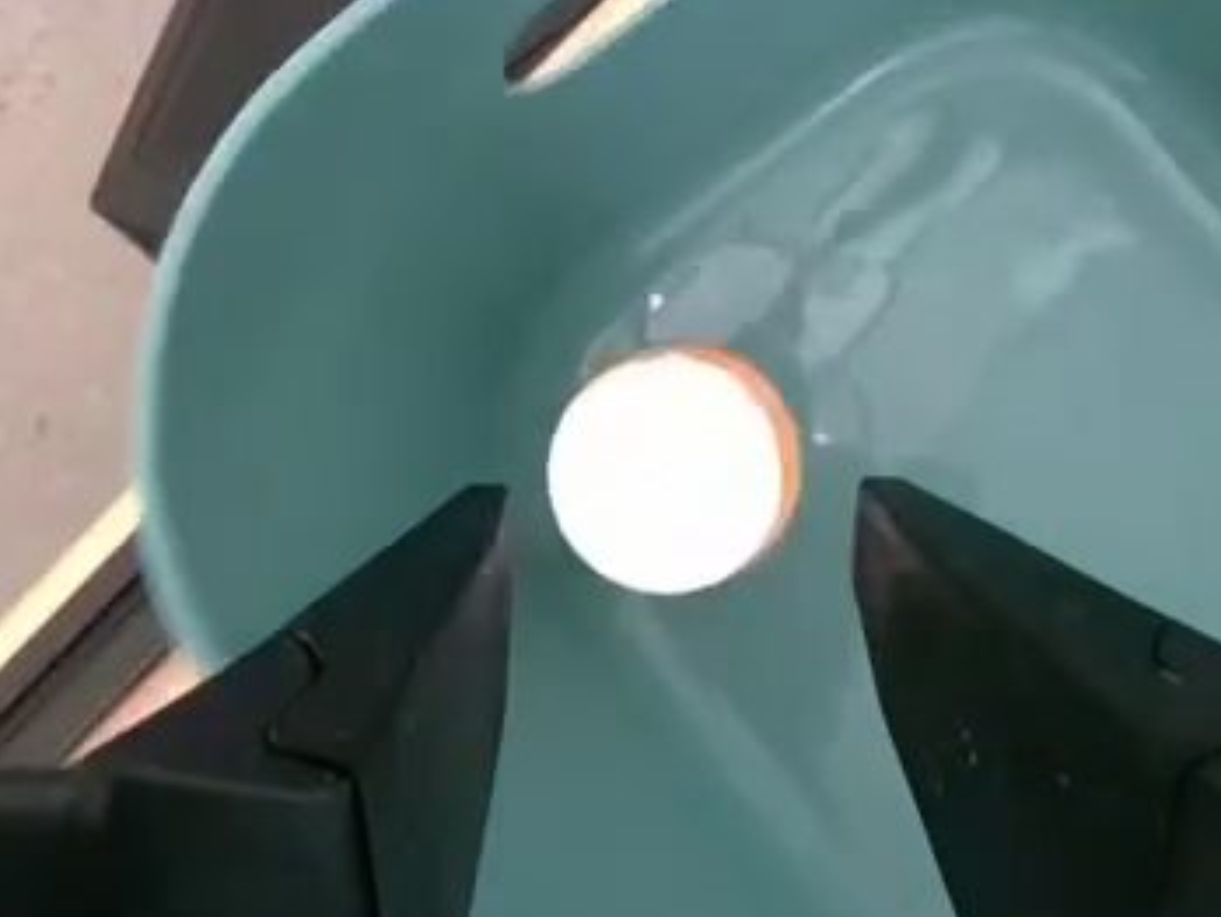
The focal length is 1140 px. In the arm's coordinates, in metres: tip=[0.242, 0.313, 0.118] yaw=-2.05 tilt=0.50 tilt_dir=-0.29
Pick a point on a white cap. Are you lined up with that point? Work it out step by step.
White cap: pixel (666, 474)
Going straight down, the gripper lands at: (676, 509)
Offset right in the image ≈ -0.001 m
Offset up in the image ≈ 0.005 m
Image right, in the arm's axes = (cos(yaw), sin(yaw)) = (cos(-2.05), sin(-2.05)) = (-0.461, -0.887)
Image up, in the arm's axes = (-sin(yaw), cos(yaw)) = (0.887, -0.461)
Move = offset right × image right + offset up × image up = -0.001 × (-0.461, -0.887) + 0.005 × (0.887, -0.461) = (0.005, -0.001) m
Goal = tip + move = (0.242, 0.313) + (0.005, -0.001) = (0.247, 0.312) m
Distance to move = √(0.005² + (-0.001)²) = 0.005 m
Lined up (within 0.02 m)? 0.005 < 0.02, so yes
